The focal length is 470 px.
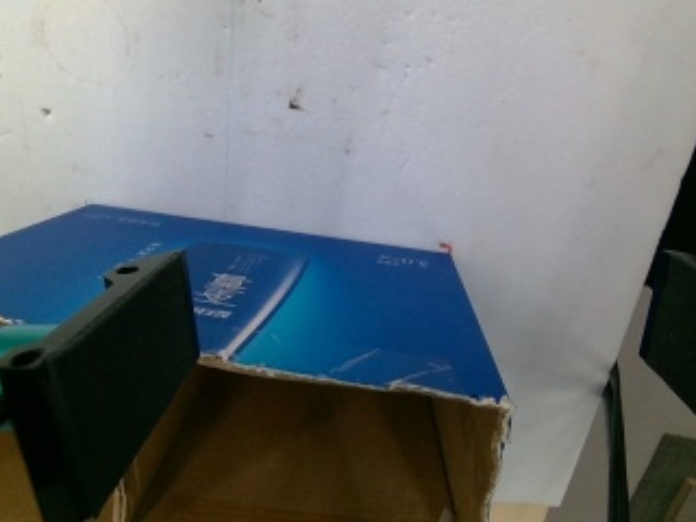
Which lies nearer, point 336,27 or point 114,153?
point 336,27

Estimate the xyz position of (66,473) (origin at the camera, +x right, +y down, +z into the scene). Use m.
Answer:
(-0.037, 0.028, 0.064)

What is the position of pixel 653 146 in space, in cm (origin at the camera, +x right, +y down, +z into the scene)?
(19.7, -7.4, 29.1)

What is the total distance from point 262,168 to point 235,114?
36 mm

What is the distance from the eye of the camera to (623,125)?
11.32 inches

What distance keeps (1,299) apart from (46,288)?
1.7cm

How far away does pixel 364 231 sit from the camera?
1.049ft

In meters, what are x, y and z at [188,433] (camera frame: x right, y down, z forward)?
(-0.089, 0.097, 0.268)

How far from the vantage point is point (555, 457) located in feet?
1.25

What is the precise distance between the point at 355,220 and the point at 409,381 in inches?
6.41

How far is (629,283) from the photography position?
12.74 inches

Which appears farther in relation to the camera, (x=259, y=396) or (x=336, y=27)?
(x=259, y=396)

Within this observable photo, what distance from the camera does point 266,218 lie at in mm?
320

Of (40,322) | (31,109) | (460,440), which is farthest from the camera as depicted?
(31,109)

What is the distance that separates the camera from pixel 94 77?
0.969ft

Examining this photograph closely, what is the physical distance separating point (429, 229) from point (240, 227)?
4.95 inches

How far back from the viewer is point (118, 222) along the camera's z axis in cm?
29.3

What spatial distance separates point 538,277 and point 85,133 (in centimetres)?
31.4

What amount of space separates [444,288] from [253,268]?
0.10 m

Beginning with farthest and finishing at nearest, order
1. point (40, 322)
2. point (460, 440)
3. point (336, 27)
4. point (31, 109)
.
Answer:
point (31, 109) → point (336, 27) → point (460, 440) → point (40, 322)

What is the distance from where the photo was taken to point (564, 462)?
1.256ft

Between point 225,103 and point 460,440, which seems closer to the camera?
point 460,440

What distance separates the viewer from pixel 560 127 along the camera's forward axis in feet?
0.95
